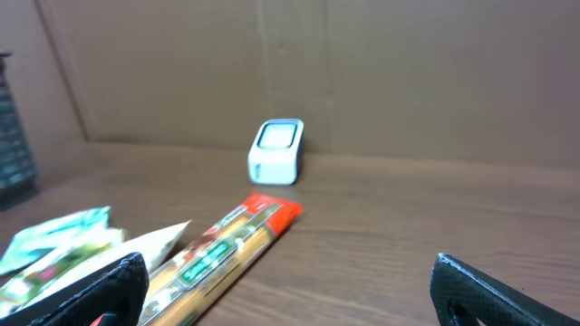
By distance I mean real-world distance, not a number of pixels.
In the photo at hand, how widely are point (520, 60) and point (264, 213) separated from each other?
18.91 inches

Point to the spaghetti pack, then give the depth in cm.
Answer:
(227, 249), 34.6 cm

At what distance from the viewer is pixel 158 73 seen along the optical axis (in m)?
0.761

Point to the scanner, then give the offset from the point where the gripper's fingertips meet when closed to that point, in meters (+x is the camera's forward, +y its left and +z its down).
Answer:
[275, 151], offset (0.449, 0.021, -0.054)

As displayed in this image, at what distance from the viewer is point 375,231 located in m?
0.405

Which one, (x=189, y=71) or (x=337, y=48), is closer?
(x=337, y=48)

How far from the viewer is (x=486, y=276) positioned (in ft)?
0.246

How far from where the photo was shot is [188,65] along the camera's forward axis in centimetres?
71.7

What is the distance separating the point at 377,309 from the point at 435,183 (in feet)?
0.952

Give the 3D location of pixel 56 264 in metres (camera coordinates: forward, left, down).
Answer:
(0.331, 0.262, 0.117)

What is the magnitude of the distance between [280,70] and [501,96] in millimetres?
416

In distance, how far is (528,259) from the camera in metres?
0.334

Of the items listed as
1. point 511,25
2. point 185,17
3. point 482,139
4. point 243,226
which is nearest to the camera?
point 243,226

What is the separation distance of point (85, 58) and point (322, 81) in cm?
69.9

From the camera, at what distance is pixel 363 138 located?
0.628m

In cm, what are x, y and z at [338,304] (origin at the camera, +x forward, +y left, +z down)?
(30.4, -5.3, 14.9)

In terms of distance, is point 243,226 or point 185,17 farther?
point 185,17

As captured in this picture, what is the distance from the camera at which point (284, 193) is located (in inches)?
20.76

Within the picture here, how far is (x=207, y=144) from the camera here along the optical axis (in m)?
0.798
